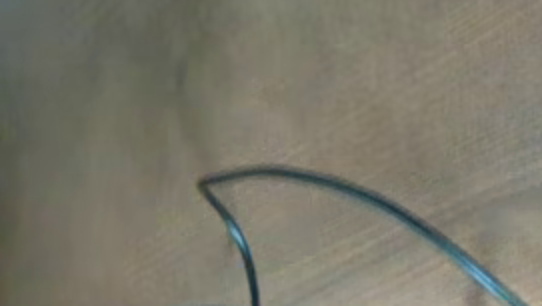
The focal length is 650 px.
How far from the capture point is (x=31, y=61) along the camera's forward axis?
13.58 inches

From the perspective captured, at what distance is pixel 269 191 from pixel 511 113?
109 millimetres

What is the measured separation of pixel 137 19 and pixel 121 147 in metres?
0.063

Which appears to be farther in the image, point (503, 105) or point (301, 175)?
point (301, 175)

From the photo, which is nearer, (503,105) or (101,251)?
(503,105)

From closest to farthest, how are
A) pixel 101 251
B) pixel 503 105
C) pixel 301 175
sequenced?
pixel 503 105
pixel 301 175
pixel 101 251

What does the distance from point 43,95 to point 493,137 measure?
8.96 inches

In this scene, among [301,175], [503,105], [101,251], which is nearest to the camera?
[503,105]

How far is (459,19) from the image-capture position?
9.65 inches

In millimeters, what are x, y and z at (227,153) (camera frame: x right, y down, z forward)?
(-19, 0, 299)

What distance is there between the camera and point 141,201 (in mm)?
324

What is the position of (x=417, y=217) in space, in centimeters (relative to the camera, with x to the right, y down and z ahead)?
(6.0, 2.6, 26.2)

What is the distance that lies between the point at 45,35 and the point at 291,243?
167 millimetres

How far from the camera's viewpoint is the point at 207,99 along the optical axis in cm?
30.0

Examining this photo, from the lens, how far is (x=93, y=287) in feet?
1.130

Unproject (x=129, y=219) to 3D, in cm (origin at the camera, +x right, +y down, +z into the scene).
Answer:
(-7.0, 3.3, 32.9)

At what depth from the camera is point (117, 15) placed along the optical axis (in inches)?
12.48

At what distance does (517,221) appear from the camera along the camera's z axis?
0.244 metres

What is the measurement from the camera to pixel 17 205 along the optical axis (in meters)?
0.362

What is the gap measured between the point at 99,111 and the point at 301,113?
0.110m

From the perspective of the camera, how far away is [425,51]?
0.828 ft

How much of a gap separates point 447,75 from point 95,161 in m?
0.181

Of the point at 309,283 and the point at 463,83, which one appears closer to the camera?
the point at 463,83
